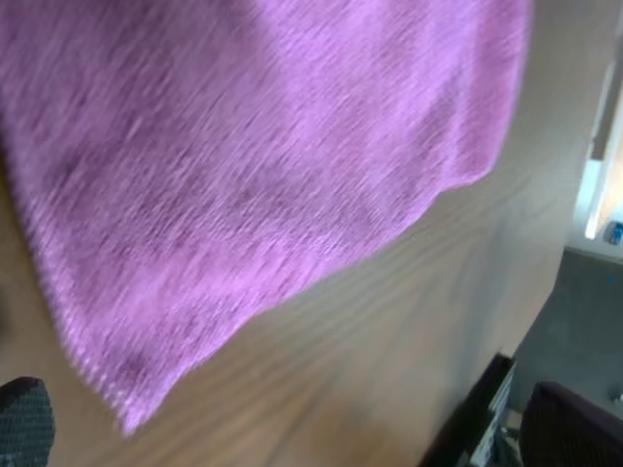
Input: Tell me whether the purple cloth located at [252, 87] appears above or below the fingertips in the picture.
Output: Above.
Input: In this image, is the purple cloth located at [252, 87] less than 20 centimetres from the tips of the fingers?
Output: Yes.
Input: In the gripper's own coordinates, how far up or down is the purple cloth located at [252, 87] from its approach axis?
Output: Up: 4.3 centimetres.
